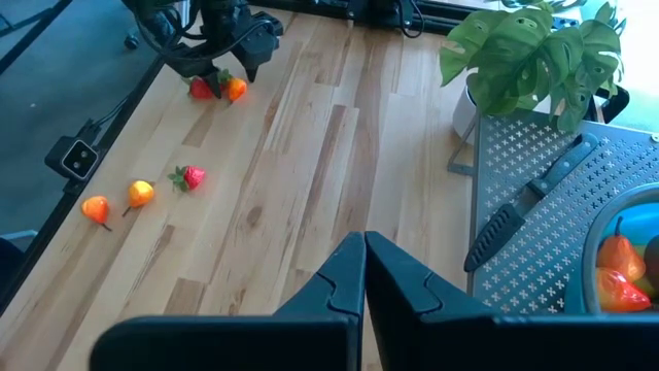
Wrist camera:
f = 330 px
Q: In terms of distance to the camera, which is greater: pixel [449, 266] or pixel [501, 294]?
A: Pixel [449, 266].
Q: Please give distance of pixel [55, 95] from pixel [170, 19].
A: About 164.1 centimeters.
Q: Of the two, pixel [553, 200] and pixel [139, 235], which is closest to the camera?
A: Pixel [553, 200].
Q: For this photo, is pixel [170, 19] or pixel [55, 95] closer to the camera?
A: Pixel [170, 19].
